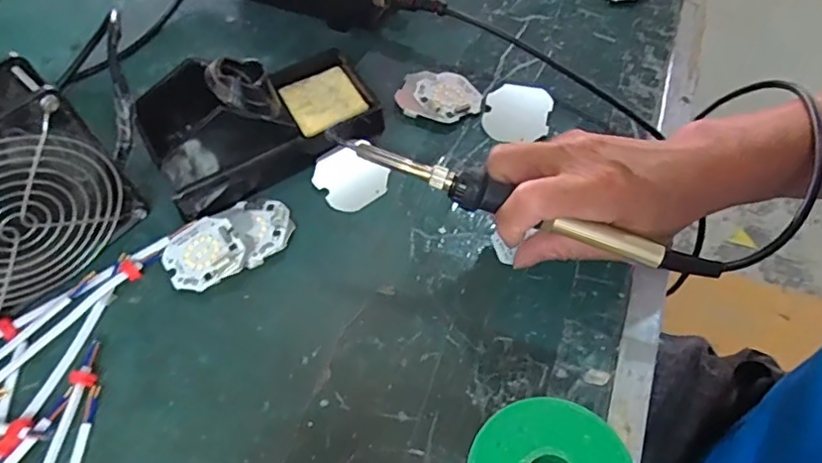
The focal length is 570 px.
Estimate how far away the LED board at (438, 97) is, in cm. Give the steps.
Opposite edges: (395, 93), (481, 110)
Real size ≈ 6.5 cm
Apparent size = sqrt((481 - 395)^2 + (110 - 93)^2) = 88 px
Distance from the camera = focal length * real size / apparent size = 570 * 6.5 / 88 = 42.1 cm
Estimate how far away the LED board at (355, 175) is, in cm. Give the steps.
Opposite edges: (317, 160), (384, 194)
Real size ≈ 5.1 cm
Apparent size = sqrt((384 - 317)^2 + (194 - 160)^2) = 75 px
Distance from the camera = focal length * real size / apparent size = 570 * 5.1 / 75 = 38.8 cm
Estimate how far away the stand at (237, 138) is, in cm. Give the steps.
Opposite edges: (153, 162), (352, 66)
Real size ≈ 14.7 cm
Apparent size = sqrt((352 - 153)^2 + (162 - 66)^2) = 221 px
Distance from the camera = focal length * real size / apparent size = 570 * 14.7 / 221 = 37.9 cm
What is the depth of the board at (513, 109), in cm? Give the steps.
Opposite edges: (483, 111), (551, 111)
Real size ≈ 5.0 cm
Apparent size = 551 - 483 = 68 px
Distance from the camera = focal length * real size / apparent size = 570 * 5.0 / 68 = 41.9 cm
